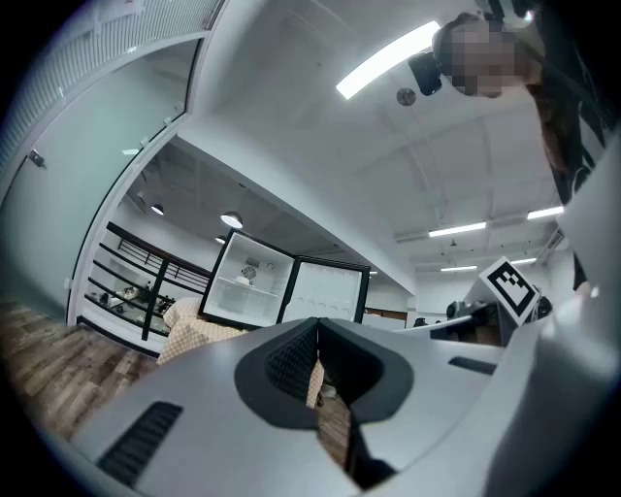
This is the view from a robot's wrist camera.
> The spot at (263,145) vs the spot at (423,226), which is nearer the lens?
The spot at (263,145).
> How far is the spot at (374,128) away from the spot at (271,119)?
1.72m.
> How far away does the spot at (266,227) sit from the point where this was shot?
4.10m.
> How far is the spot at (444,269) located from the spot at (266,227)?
6.35m.
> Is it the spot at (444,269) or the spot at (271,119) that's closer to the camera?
The spot at (271,119).
